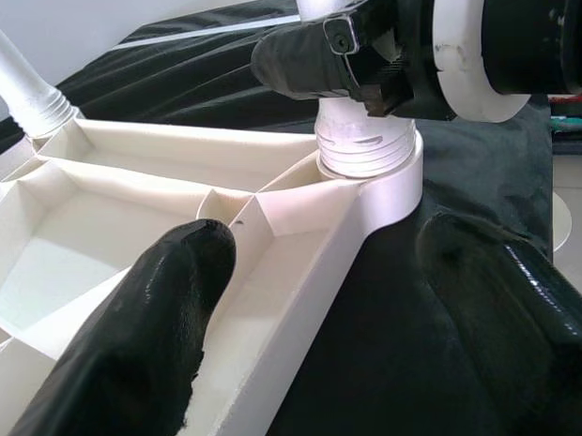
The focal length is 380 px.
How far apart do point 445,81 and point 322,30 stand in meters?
0.04

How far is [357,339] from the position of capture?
0.17 m

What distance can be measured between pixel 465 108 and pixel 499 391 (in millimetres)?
83

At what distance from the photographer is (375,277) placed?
0.607 feet

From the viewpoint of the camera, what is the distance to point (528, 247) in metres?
0.07

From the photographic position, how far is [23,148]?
0.34 m

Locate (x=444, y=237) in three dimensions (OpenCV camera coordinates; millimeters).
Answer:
(35, 5, 86)

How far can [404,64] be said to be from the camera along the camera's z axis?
0.387 feet

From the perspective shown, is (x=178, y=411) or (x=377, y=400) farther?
(x=377, y=400)

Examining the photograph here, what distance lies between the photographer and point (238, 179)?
0.823 feet

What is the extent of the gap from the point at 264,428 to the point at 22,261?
0.21 m

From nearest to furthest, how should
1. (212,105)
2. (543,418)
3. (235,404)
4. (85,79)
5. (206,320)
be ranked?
(543,418)
(206,320)
(235,404)
(212,105)
(85,79)

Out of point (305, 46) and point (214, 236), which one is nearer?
point (214, 236)

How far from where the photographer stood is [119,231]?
24.5 centimetres

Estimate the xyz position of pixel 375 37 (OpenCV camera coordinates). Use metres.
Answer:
(0.025, -0.054, 0.112)

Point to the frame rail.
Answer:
(302, 264)

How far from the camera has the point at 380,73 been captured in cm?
11.9

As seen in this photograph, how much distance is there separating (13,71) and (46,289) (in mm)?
207
